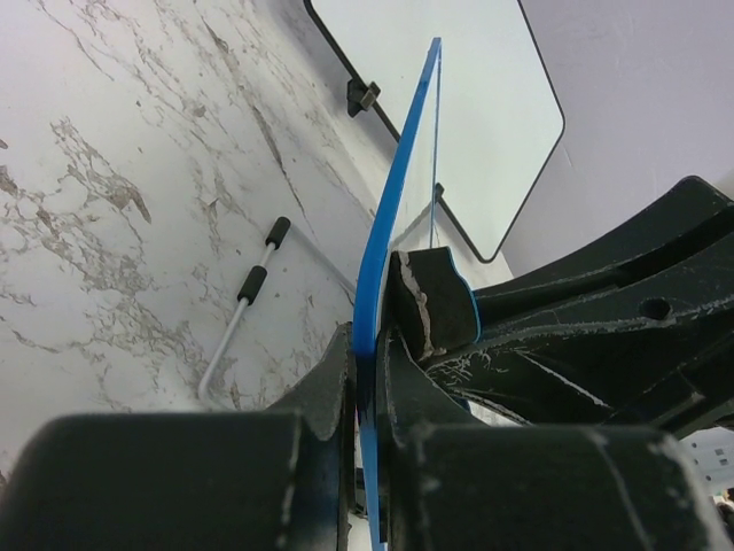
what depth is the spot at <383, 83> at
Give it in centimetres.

47.4 centimetres

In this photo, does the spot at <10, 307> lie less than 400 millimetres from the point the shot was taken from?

Yes

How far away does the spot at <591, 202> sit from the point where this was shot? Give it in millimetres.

783 millimetres

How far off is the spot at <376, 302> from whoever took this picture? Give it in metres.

0.115 metres

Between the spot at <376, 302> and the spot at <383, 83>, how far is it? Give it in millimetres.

416 millimetres

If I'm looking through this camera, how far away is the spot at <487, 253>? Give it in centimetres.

63.6 centimetres

